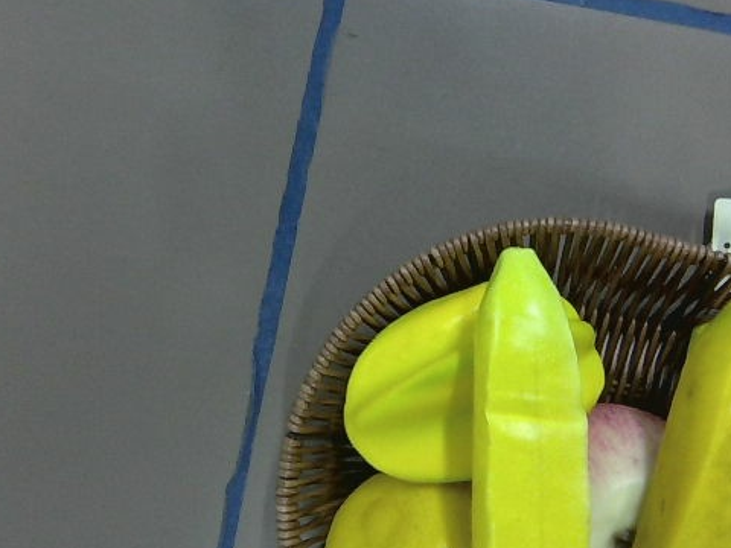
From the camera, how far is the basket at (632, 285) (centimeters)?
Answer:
30.1 cm
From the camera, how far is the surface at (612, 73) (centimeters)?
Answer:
32.2 cm
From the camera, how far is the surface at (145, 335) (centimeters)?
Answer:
33.2 cm
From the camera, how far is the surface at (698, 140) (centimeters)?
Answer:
32.2 cm
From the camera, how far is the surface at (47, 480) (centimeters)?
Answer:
33.6 cm
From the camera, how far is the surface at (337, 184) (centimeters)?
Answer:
32.7 cm
